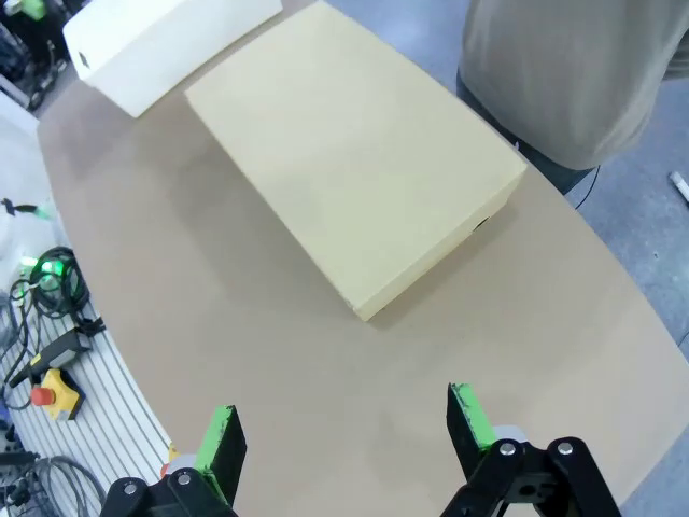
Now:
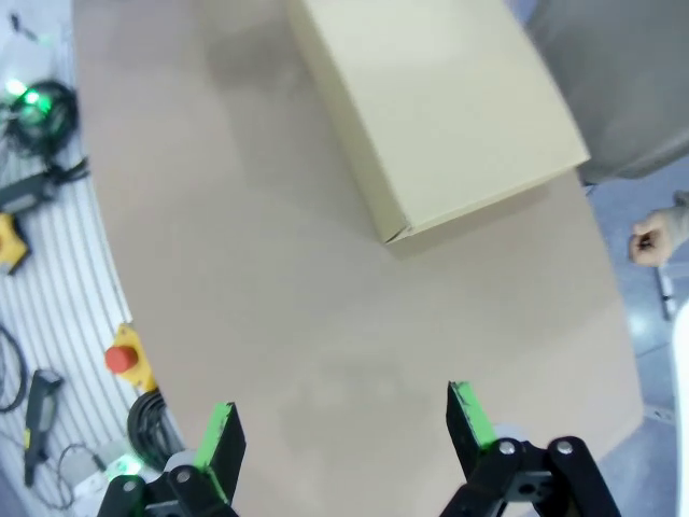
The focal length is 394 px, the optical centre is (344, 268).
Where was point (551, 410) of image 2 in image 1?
[586, 425]
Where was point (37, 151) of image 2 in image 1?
[64, 311]
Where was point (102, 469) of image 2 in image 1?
out of view
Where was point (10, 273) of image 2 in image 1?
[70, 417]
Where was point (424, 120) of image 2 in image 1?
[341, 204]
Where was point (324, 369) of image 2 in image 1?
[342, 448]
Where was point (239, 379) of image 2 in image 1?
[271, 473]
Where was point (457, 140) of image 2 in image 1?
[376, 211]
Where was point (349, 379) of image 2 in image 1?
[367, 452]
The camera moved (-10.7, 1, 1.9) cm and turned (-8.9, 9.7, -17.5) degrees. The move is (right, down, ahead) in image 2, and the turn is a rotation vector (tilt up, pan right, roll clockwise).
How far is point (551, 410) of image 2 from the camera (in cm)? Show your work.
Match in image 1: (586, 425)
Lens distortion: too large to triangulate
Depth ~ 44.1 cm
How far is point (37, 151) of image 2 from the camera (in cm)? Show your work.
Match in image 1: (64, 311)
Lens distortion: too large to triangulate
Depth ~ 52.4 cm
